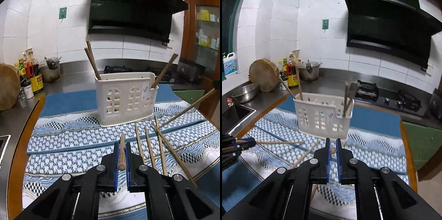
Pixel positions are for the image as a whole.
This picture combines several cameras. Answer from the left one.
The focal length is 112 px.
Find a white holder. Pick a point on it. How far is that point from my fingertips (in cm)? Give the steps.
Where the fingertips would meet: pixel (122, 146), depth ≈ 13.1 cm
White holder: pixel (125, 101), depth ≈ 30.6 cm
Ahead = object depth - fingertip depth = 30.6 - 13.1 = 17.5 cm
Right of the fingertips ≈ 0.6 cm
Down from the fingertips ≈ -7.8 cm
Straight-line distance = √(ahead² + right² + down²) = √(17.5² + 0.6² + (-7.8)²) = 19.2 cm
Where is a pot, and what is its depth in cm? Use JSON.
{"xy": [50, 70], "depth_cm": 68.4}
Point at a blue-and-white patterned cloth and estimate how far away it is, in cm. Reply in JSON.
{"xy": [77, 137], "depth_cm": 28.6}
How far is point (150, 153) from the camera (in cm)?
26.0
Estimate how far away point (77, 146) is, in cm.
26.4
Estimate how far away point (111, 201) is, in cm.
16.7
